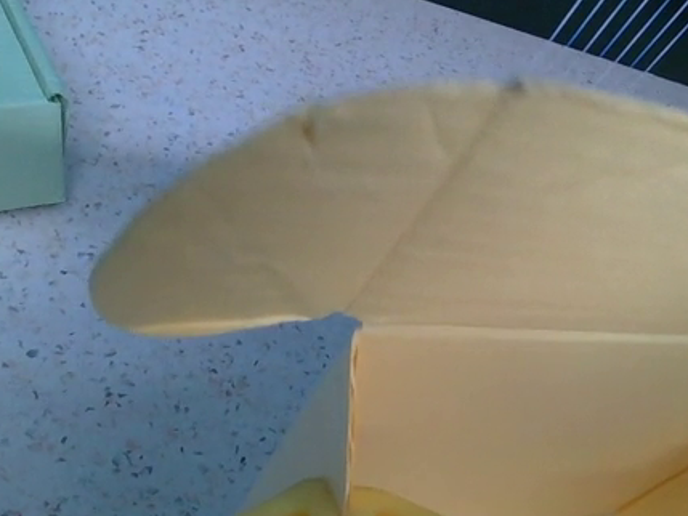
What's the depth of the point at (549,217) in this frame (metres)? Roughly 0.071 m.
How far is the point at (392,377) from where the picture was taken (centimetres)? The depth is 9.6 cm.
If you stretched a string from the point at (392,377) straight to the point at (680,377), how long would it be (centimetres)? Roughly 6.2 cm in a straight line.
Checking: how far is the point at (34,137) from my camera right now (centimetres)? Close to 21.2 cm.
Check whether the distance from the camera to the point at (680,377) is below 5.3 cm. No
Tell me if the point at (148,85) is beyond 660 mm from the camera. No
